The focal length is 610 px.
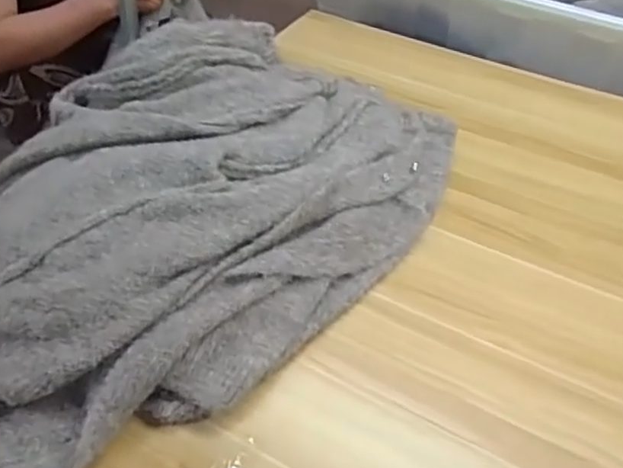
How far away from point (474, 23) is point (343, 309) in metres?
0.711

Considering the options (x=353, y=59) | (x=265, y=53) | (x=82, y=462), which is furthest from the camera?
(x=353, y=59)

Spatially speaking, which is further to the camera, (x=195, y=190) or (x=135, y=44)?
(x=135, y=44)

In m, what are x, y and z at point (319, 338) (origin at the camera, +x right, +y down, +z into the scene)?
(0.007, 0.103, 0.602)

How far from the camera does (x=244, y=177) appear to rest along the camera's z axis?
624 millimetres

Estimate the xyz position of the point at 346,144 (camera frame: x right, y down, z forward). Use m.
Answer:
(0.041, -0.106, 0.725)

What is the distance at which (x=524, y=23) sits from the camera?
1059 millimetres

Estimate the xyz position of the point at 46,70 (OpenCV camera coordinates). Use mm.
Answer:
(-461, -284, 1040)

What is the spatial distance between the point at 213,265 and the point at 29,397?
190 mm

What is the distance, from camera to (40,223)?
560mm

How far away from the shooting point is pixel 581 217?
0.773 metres

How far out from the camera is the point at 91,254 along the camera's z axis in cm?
54.9

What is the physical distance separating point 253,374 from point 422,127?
43.3 cm

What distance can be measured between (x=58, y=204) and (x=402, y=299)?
0.362 metres

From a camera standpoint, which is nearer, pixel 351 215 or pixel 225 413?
pixel 225 413

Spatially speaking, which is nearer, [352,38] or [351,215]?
[351,215]

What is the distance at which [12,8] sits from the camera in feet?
2.945

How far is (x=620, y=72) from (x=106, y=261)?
0.862 meters

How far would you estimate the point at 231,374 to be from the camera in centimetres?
52.9

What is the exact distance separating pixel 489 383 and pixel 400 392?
3.64 inches

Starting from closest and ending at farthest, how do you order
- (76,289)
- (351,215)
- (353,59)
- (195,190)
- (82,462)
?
(82,462) → (76,289) → (195,190) → (351,215) → (353,59)

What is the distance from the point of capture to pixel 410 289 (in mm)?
661

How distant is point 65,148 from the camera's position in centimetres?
66.8
